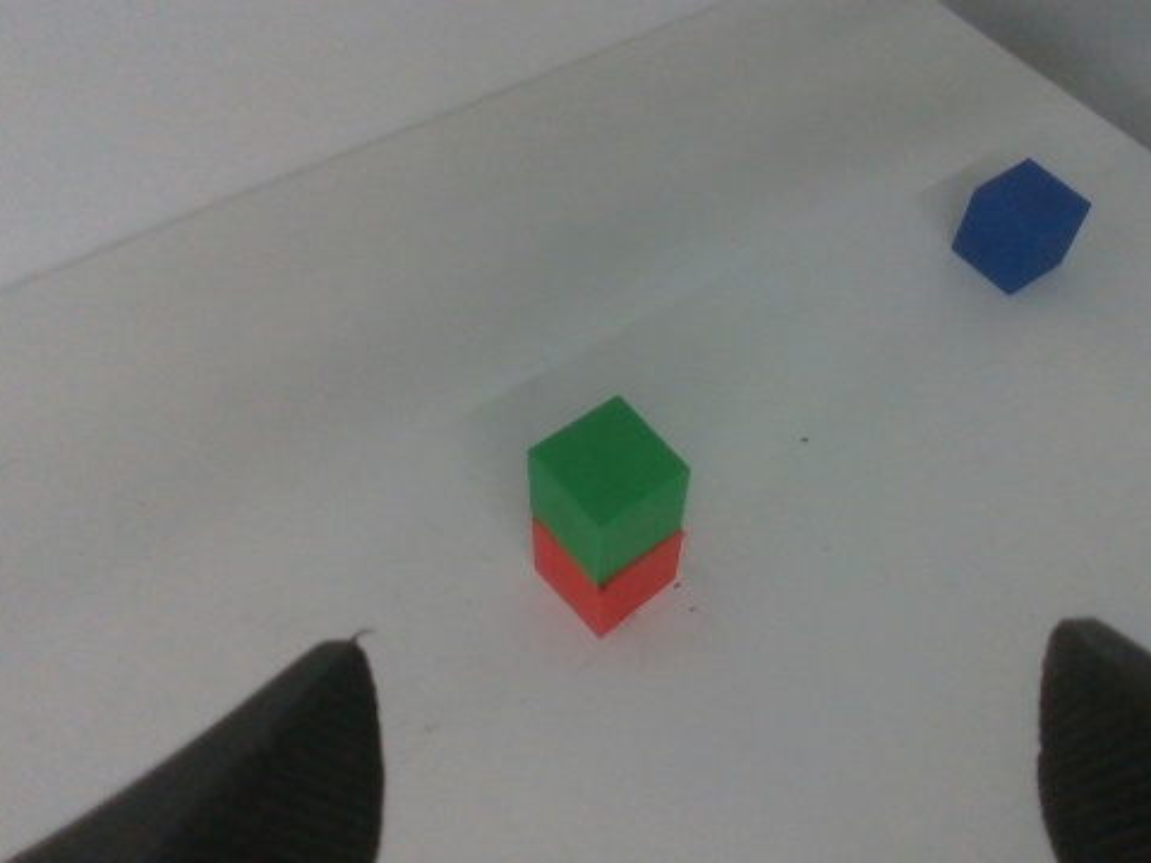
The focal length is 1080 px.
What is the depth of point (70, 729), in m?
0.482
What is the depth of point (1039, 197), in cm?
64.7
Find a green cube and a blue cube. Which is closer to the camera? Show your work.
Green cube: pixel (607, 471), depth: about 44.9 cm
Blue cube: pixel (1022, 219), depth: about 63.9 cm
Depths: 44.9 < 63.9
Closer: green cube
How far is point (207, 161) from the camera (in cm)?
65.8
